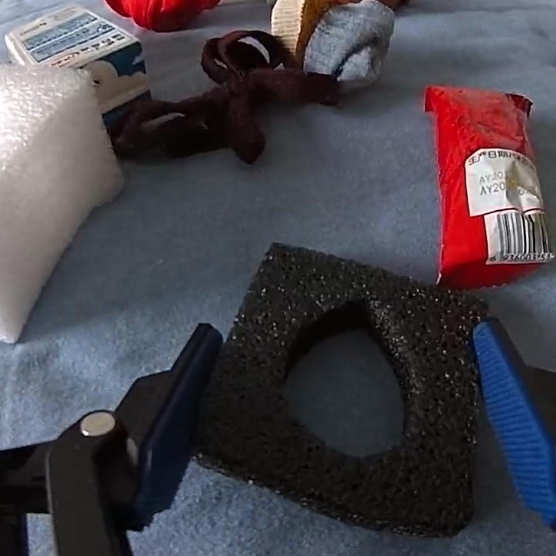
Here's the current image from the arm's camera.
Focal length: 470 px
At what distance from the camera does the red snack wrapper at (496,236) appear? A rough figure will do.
Approx. 130 millimetres.
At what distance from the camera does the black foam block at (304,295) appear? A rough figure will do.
Approx. 125 millimetres.
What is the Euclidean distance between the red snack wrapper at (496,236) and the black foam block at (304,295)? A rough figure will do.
Approx. 56 millimetres.
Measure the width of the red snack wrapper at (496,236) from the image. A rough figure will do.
Approx. 33 millimetres.
